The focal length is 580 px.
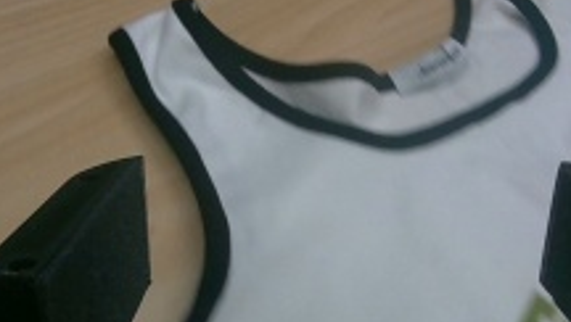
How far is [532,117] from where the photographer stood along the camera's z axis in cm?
26.8

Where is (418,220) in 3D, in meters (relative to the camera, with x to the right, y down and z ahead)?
(0.052, 0.023, 0.224)

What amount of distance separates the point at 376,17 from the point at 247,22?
0.073m

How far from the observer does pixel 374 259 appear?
0.212 meters

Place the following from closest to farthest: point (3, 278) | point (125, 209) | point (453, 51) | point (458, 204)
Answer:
point (3, 278)
point (125, 209)
point (458, 204)
point (453, 51)

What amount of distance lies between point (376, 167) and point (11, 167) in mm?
149

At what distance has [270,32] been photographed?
0.998 ft

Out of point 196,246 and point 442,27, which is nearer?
point 196,246

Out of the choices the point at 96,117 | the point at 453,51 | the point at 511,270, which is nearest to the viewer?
the point at 511,270

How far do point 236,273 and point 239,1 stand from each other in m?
0.175

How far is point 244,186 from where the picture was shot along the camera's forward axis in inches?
9.17

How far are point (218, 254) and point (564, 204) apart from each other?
5.37 inches

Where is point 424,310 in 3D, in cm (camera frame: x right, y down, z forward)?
(4.8, 5.2, 19.9)

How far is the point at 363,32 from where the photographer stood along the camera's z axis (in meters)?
0.309

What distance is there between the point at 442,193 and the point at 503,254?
0.035 meters

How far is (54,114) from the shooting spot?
254 mm

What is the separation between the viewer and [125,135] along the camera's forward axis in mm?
248

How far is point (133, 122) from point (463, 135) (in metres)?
0.148

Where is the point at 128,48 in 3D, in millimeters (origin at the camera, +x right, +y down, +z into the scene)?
(-74, -53, 269)

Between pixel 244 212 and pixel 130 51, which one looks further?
pixel 130 51

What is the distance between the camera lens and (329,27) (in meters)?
0.311

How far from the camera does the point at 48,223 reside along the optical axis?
7.6cm

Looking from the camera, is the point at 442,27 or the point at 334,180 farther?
the point at 442,27
